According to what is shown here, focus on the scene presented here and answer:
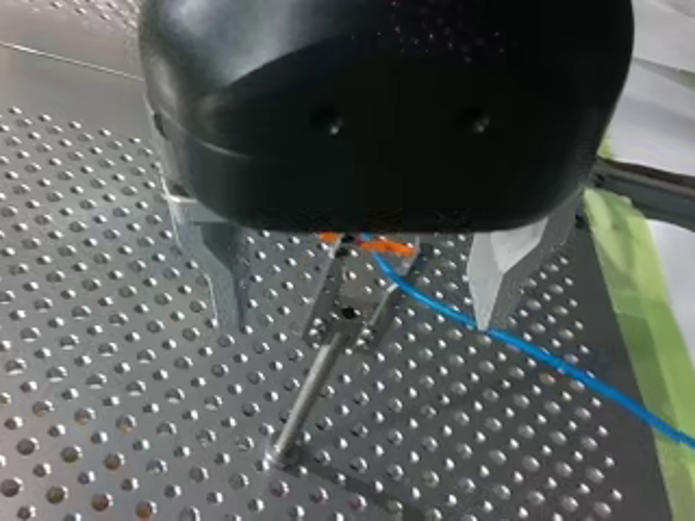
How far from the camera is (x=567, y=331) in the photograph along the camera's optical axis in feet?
1.477

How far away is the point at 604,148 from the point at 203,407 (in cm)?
44.9

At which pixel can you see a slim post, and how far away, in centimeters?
[313,380], 28.0 centimeters

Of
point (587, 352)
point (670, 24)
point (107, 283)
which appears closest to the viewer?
point (107, 283)

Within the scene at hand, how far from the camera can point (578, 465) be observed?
0.382m

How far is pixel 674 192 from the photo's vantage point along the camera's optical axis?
1.998ft

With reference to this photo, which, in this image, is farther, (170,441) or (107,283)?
(107,283)

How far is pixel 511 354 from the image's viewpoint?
0.421m

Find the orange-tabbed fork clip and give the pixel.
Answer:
(368, 244)

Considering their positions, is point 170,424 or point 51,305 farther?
point 51,305

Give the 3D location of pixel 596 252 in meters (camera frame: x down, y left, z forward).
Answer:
(-0.005, -0.188, 0.512)

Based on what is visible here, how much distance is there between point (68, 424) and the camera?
312mm

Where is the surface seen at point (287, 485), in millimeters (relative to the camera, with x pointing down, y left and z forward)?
(112, 30, 324)

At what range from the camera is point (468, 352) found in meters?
0.412

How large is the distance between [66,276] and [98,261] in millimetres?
23

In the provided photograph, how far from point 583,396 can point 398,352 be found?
12.0cm

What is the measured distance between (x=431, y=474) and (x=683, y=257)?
12.02 inches

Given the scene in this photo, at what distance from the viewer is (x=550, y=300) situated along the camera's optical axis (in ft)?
1.523

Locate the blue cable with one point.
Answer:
(544, 354)

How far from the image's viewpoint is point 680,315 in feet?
1.616
